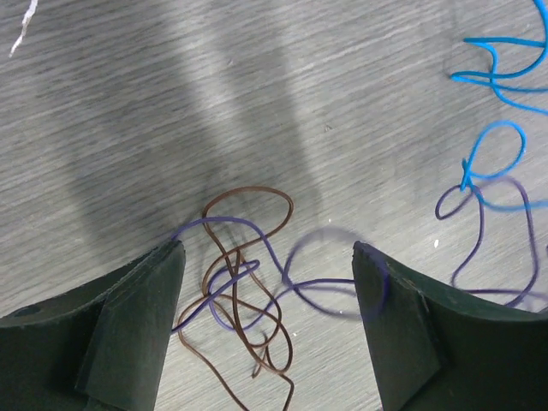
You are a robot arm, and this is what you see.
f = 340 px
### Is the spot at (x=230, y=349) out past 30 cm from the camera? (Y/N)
N

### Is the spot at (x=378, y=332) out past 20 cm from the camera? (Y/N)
N

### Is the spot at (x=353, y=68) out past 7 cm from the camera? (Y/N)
Y

